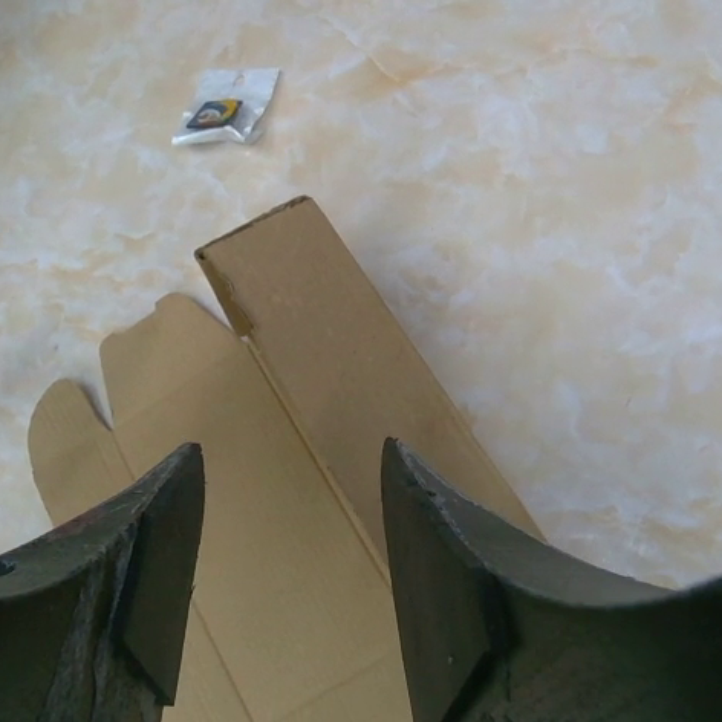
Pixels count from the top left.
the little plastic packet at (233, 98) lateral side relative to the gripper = left
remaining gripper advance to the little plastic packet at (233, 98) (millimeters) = 278
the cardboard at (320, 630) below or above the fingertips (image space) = below
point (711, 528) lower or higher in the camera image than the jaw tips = lower
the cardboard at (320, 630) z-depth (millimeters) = 288
